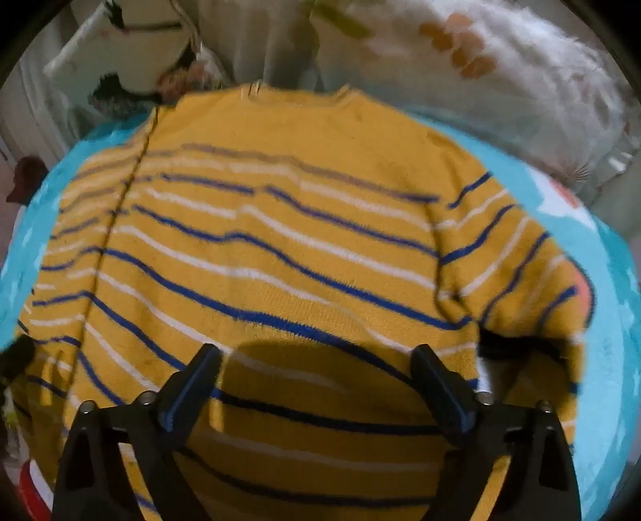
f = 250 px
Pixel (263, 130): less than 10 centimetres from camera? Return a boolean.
false

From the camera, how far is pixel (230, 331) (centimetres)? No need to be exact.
Approximately 12 centimetres.

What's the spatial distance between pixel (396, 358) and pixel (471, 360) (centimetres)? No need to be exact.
They're about 4 centimetres apart.

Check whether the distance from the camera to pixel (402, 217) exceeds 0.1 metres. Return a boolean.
true

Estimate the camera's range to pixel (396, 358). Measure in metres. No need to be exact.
I'd say 0.11 metres.

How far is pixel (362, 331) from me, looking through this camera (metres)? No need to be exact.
Roughly 0.11 metres from the viewpoint.

